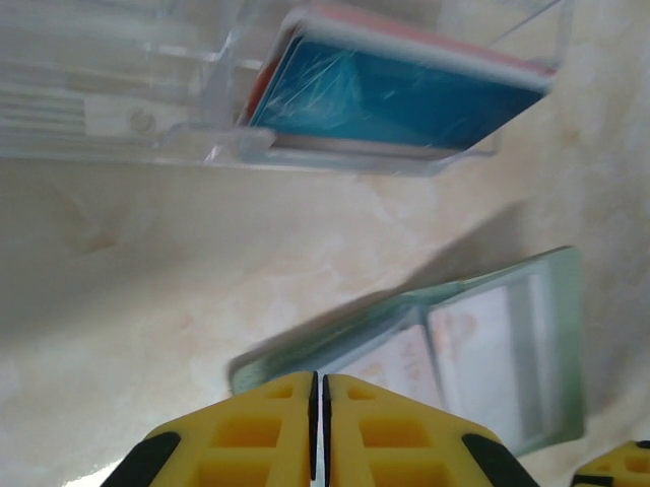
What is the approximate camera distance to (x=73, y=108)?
112 millimetres

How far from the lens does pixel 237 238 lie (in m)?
0.136

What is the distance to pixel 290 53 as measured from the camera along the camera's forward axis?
9.1cm

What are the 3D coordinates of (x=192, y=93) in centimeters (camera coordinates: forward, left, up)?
(12.6, 4.0, 4.8)

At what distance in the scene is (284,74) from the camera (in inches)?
3.78

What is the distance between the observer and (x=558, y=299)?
216 mm

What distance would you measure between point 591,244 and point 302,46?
0.735ft

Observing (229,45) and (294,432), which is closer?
(294,432)

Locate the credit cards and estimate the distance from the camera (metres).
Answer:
[395,97], 0.113 metres

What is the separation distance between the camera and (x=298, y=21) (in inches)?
3.36

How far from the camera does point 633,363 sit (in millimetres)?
269

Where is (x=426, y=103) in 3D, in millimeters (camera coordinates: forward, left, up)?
(119, -32, 43)

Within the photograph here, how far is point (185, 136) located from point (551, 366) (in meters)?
0.207

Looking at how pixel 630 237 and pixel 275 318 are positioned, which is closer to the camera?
pixel 275 318

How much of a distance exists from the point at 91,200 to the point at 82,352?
0.045 m

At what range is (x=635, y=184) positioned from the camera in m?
0.251

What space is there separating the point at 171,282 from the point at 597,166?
0.241 metres

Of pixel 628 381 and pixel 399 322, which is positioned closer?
pixel 399 322
